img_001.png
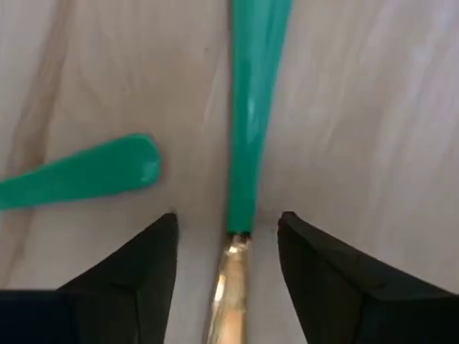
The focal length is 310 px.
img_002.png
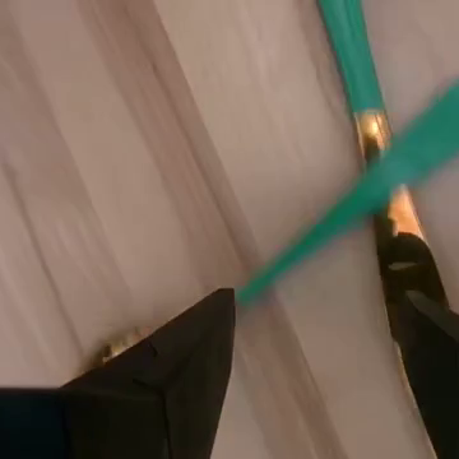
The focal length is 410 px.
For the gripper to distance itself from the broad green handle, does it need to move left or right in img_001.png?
Right
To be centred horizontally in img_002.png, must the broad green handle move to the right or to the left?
Left
